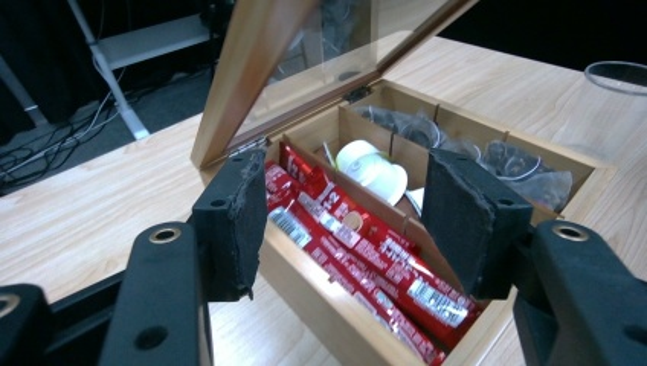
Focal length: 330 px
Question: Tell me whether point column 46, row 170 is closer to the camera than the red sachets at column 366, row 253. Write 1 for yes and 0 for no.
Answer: 0

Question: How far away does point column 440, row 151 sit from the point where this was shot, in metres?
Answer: Somewhere near 0.105 metres.

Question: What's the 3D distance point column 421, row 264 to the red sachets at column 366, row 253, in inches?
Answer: I'd say 1.4 inches.

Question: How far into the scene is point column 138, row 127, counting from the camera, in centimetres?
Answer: 165.3 centimetres from the camera.

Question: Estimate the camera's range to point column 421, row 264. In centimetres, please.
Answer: Its depth is about 21.2 centimetres.

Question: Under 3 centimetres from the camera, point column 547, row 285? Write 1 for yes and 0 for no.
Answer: 0

